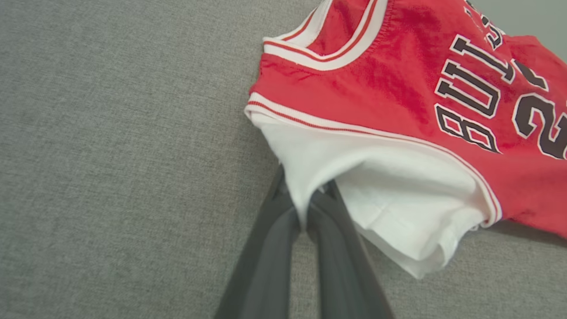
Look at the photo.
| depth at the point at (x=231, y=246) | 144 millimetres |
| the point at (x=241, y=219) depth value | 150 millimetres |
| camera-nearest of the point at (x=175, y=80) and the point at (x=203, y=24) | the point at (x=175, y=80) |
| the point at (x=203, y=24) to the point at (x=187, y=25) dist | 12 millimetres |
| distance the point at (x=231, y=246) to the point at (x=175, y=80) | 107 millimetres |
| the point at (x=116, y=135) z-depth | 153 millimetres |
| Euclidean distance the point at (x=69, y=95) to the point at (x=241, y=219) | 117 millimetres |
